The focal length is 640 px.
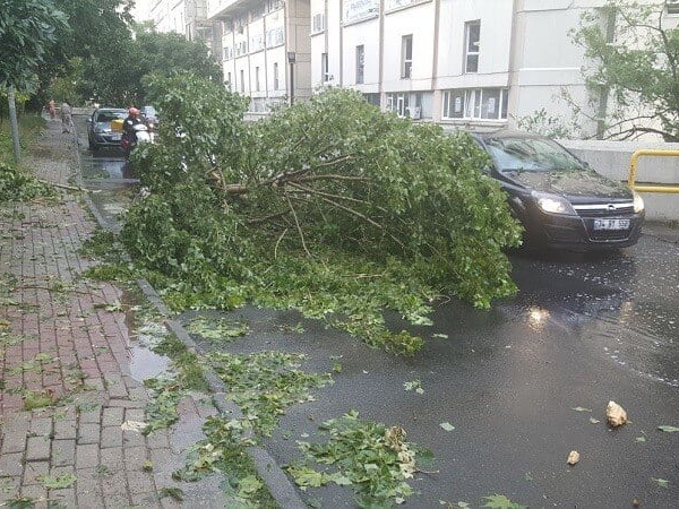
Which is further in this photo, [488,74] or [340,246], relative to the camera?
[488,74]

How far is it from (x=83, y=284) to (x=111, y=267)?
21.5 inches

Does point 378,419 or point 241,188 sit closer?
point 378,419

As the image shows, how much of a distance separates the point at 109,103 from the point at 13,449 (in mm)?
43665

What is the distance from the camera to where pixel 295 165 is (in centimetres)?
801

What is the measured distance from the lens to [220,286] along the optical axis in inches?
276

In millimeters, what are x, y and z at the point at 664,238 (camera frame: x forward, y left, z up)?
(10240, -5203, 263)

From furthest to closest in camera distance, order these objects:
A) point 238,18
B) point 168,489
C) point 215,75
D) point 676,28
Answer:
point 238,18 > point 215,75 > point 676,28 > point 168,489

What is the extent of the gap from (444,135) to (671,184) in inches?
221

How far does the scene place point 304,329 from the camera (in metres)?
6.04

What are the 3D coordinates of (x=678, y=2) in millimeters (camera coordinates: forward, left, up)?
(18736, -9921, 7370)

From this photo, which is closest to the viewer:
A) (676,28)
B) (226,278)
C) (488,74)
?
(226,278)

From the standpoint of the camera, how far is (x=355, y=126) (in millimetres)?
7748

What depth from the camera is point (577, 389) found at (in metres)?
4.86

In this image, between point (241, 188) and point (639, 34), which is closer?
point (241, 188)

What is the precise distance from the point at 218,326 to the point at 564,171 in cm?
589

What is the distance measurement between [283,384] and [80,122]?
130 ft

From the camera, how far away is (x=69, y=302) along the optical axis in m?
6.26

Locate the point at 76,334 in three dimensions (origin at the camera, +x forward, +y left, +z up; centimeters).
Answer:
(546, 221, -67)

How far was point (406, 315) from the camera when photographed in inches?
255

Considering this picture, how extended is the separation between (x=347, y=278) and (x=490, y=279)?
159 cm

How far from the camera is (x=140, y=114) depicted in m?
20.8

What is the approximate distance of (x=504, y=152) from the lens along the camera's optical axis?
975 cm
